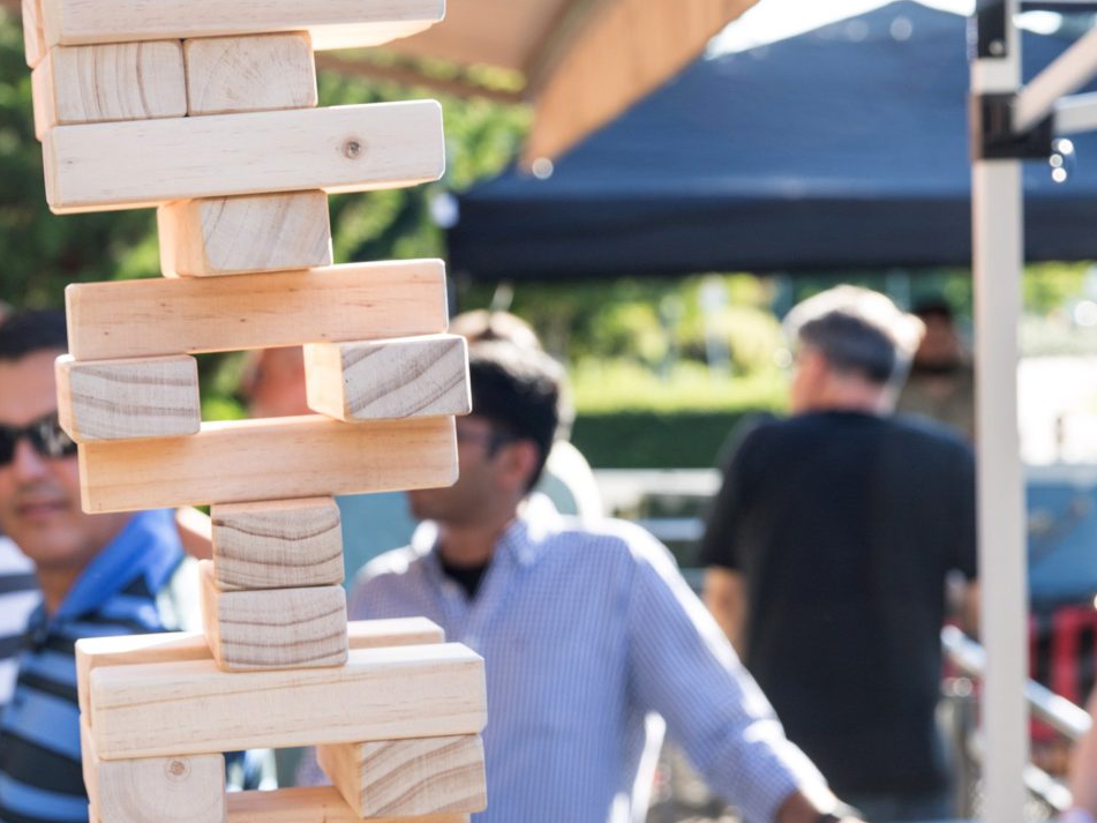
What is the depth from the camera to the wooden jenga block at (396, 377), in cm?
137.4
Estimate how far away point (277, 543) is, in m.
1.39
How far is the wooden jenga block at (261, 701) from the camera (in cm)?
136.8
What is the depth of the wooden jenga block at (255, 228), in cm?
135.4
